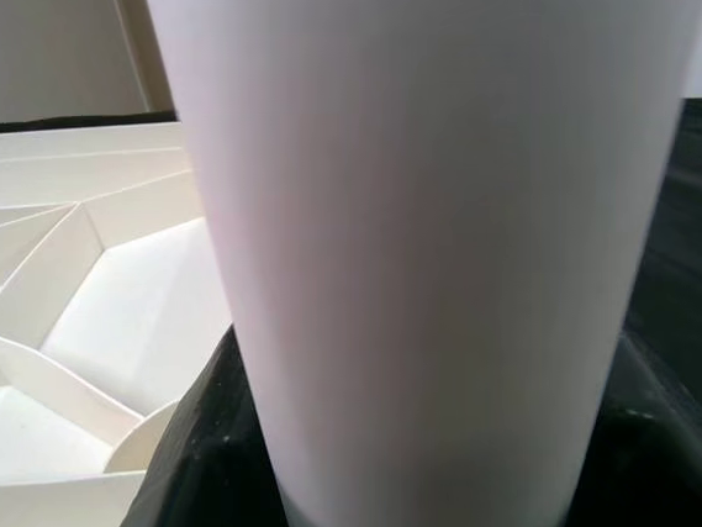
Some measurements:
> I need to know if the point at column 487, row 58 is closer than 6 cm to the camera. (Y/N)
Y
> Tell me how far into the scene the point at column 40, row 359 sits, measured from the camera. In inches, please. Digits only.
10
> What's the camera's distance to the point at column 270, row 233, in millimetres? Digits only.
52
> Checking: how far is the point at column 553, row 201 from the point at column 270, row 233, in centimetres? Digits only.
3
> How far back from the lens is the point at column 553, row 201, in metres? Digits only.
0.05
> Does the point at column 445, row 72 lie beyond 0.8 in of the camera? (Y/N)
Y
